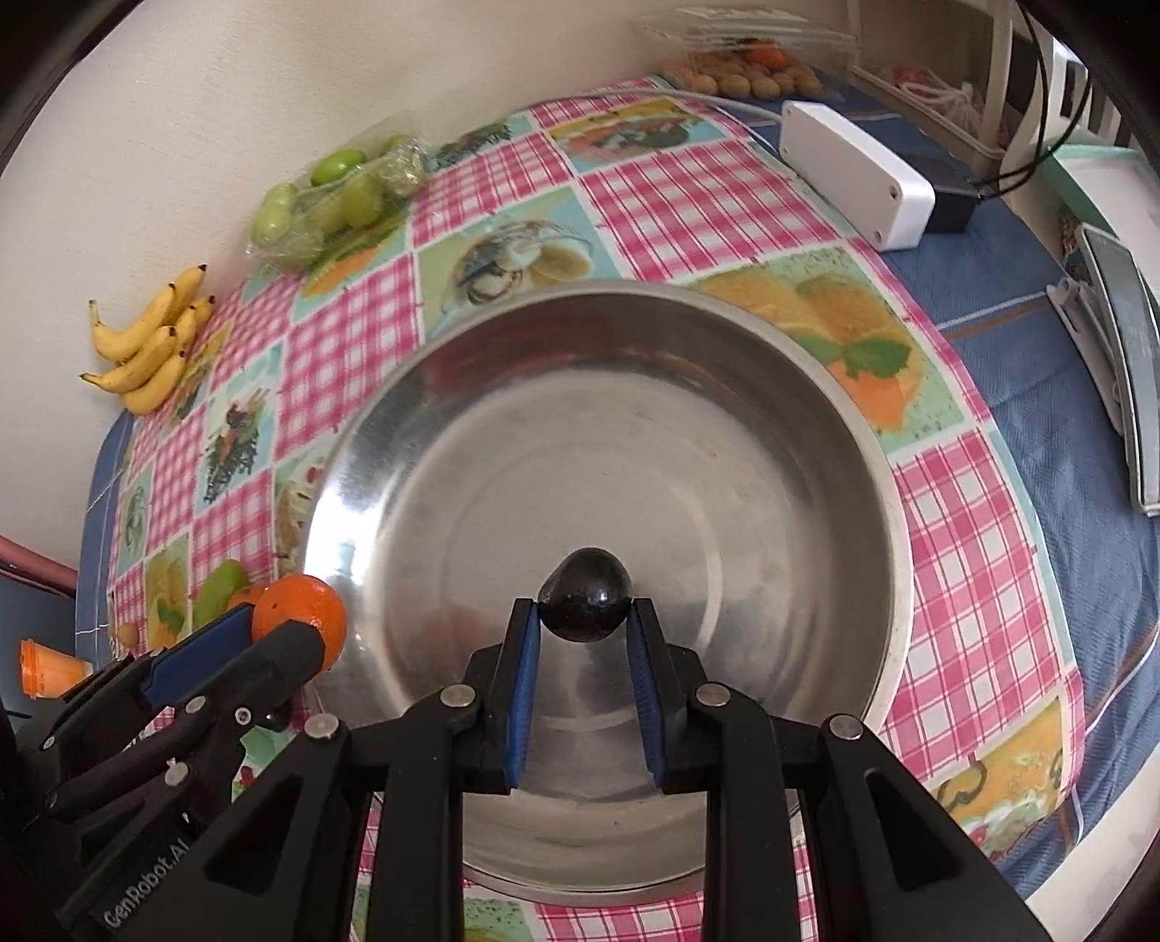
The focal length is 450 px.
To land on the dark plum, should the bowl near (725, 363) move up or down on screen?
down

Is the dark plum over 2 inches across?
no

